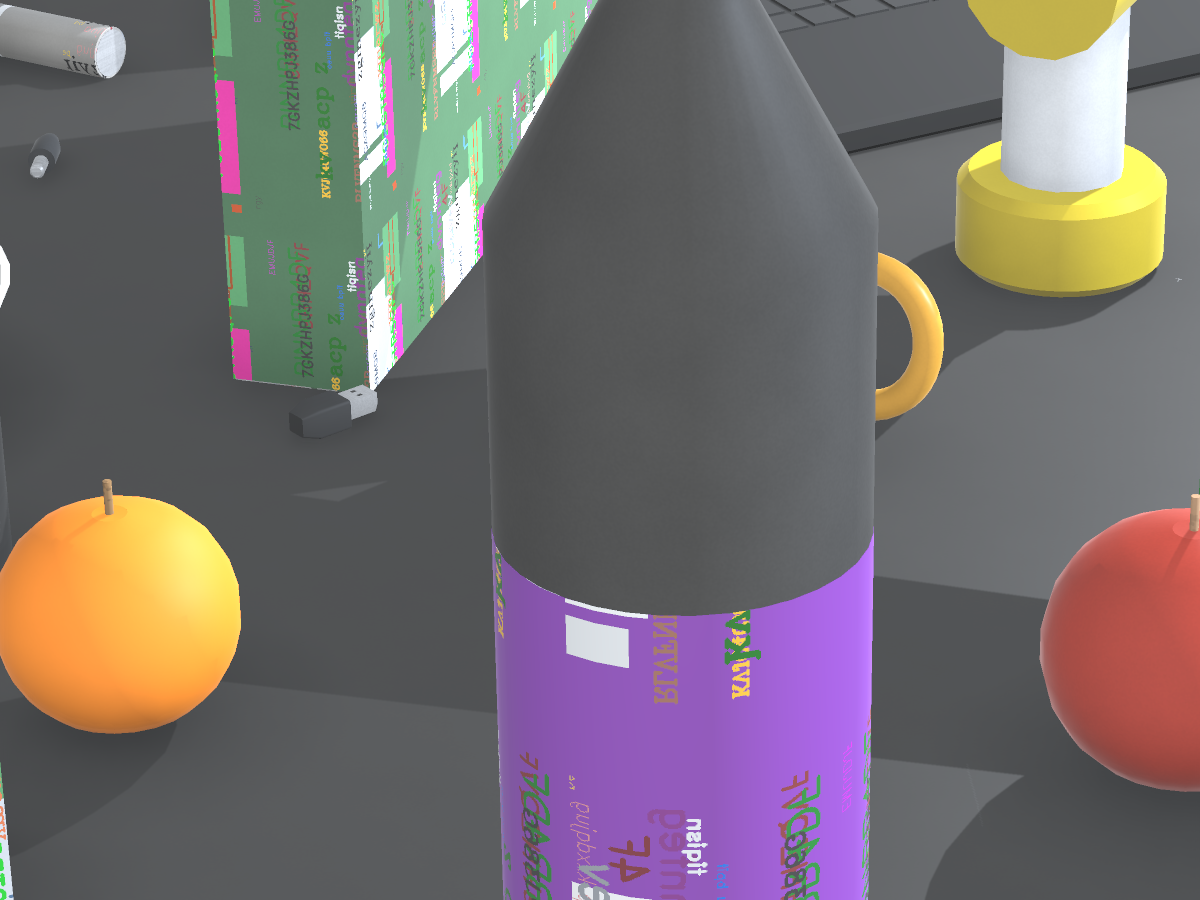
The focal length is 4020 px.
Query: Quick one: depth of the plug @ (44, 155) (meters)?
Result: ~1.52 m
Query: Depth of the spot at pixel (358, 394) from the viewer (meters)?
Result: ~1.33 m
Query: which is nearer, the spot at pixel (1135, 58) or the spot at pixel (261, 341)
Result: the spot at pixel (261, 341)
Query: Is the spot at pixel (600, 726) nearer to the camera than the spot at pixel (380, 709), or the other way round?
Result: the spot at pixel (600, 726)
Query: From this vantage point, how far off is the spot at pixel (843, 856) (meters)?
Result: ~0.94 m
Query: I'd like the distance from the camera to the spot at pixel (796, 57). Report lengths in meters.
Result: ~1.59 m
